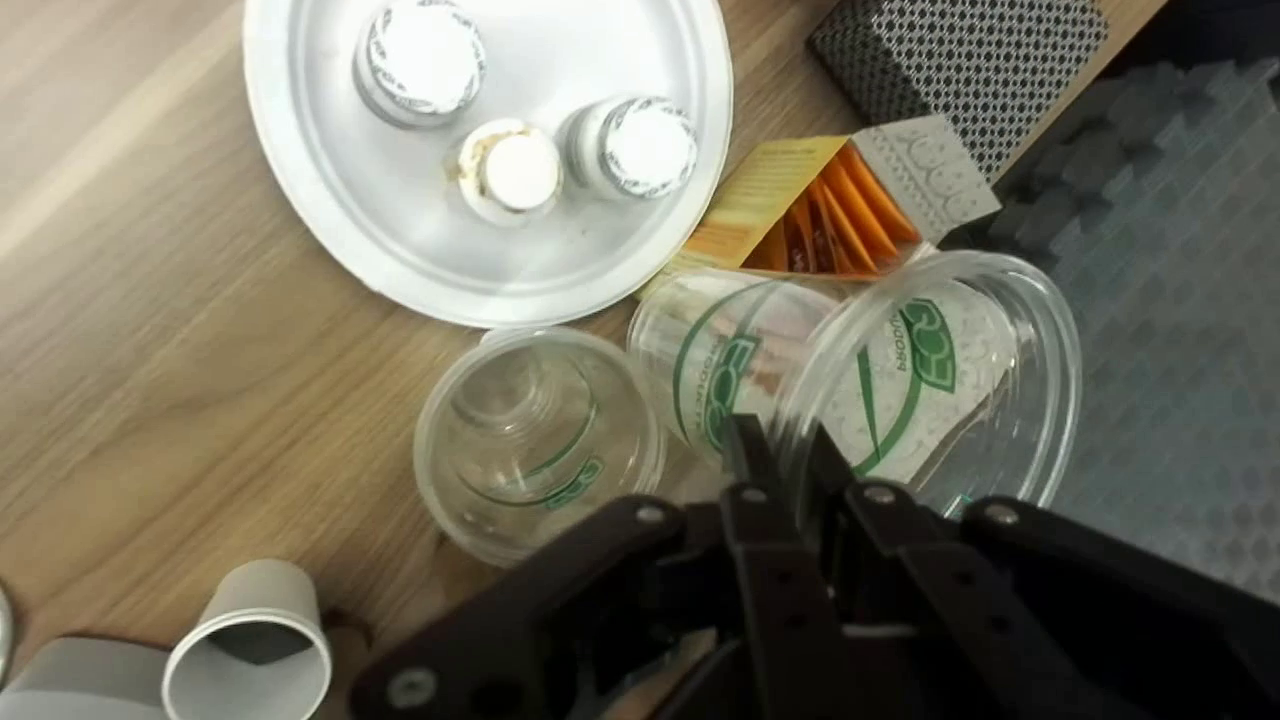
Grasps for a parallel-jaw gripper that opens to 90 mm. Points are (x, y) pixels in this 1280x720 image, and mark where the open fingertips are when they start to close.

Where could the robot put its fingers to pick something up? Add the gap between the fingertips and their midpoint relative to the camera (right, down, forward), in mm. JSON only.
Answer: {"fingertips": [[496, 92], [502, 252]], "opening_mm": 62, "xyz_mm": [-57, -76, 293]}

